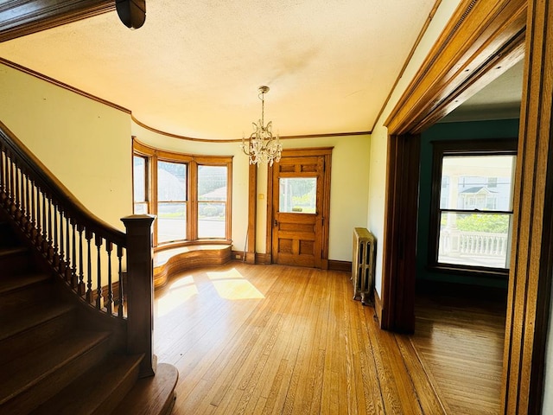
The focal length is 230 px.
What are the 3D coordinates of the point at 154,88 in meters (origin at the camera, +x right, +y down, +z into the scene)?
(-1.35, -1.31, 2.58)

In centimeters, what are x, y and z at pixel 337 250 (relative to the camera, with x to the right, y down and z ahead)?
(116, 81, 445)

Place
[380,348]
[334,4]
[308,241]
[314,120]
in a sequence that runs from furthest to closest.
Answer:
[308,241]
[314,120]
[380,348]
[334,4]

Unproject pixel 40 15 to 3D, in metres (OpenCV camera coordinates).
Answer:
(-1.26, -1.03, 1.25)

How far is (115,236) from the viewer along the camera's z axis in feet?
5.62

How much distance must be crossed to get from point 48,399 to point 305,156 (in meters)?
4.22

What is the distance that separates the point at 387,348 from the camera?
2.24m

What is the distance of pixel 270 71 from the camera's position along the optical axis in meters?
2.17

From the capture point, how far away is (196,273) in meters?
4.21

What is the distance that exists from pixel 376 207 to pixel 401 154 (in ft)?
3.29

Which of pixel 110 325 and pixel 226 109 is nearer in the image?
pixel 110 325

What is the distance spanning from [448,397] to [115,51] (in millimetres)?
3712

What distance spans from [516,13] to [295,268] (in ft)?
13.8

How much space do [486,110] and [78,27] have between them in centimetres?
425

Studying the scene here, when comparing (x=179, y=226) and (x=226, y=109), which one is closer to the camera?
(x=226, y=109)

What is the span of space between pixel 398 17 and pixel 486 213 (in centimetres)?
314

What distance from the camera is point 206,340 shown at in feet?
7.61

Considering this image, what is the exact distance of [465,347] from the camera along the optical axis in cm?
227

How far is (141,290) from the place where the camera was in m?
1.68

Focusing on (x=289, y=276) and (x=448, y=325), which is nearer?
(x=448, y=325)

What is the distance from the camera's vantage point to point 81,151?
8.98 ft

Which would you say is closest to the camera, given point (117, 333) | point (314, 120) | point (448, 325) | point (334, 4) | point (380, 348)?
point (334, 4)

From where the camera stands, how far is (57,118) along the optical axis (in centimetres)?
251
